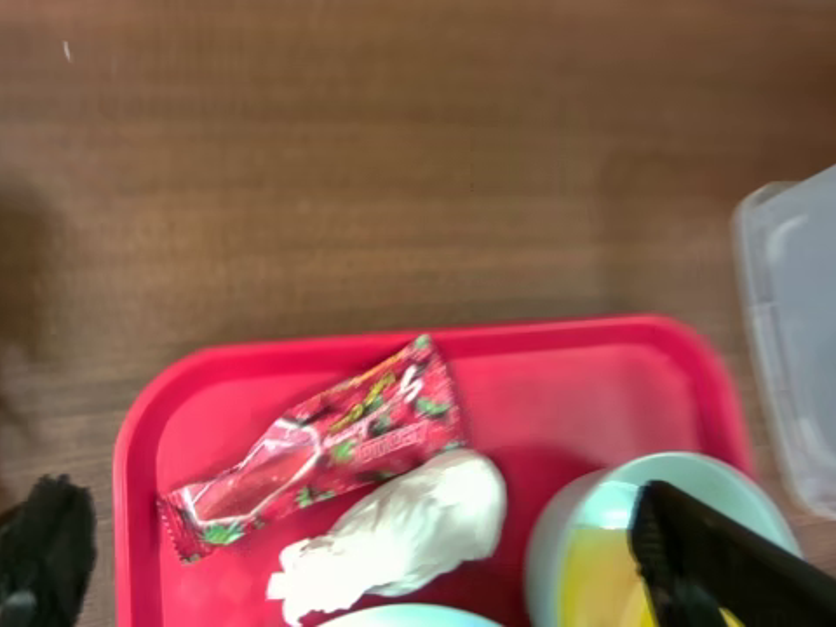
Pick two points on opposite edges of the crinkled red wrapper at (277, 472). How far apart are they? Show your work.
Actual size ~ 13.6 cm
Endpoints: (165, 528), (452, 385)
Size in the image = sqrt((452 - 165)**2 + (528 - 385)**2) = 321 px
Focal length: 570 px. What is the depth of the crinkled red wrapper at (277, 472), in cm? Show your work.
Distance from the camera = focal length * actual size / size in the image = 570 * 13.6 / 321 = 24.1 cm
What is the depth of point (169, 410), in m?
0.24
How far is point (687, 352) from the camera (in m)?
0.29
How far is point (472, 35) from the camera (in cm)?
31.6
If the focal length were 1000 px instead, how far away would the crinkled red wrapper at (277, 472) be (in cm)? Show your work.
Distance from the camera = focal length * actual size / size in the image = 1000 * 13.6 / 321 = 42.4 cm
